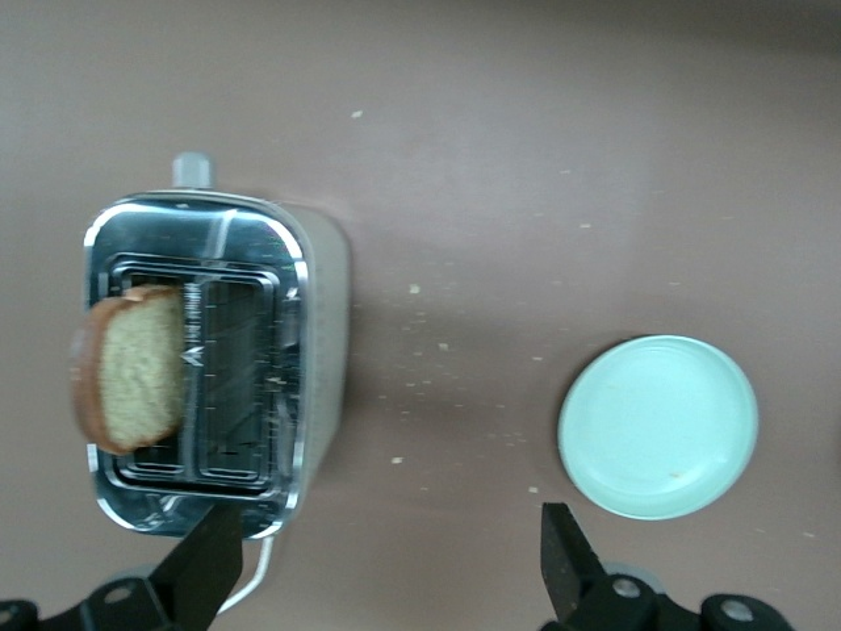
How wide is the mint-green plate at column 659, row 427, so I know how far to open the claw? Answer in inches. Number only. 8.1
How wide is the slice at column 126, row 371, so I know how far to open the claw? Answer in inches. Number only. 2.7
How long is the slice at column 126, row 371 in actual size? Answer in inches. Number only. 4.1
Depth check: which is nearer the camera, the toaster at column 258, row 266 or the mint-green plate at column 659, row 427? toaster
